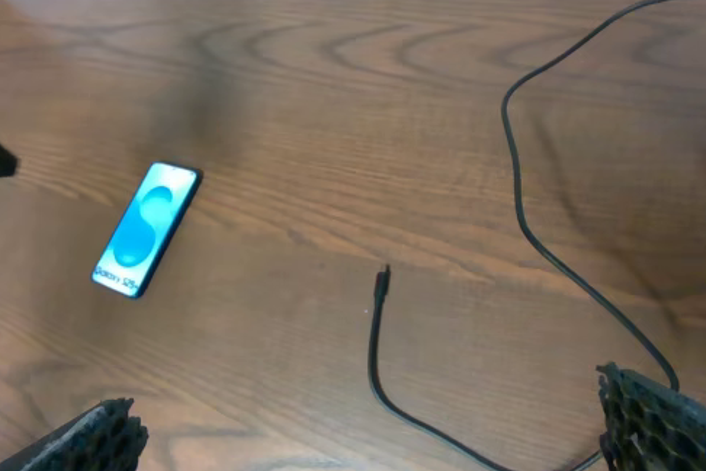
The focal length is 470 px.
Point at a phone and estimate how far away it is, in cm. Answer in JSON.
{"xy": [170, 183], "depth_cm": 54.0}
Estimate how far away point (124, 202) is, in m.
0.563
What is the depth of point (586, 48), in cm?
46.9
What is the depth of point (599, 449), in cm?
34.2
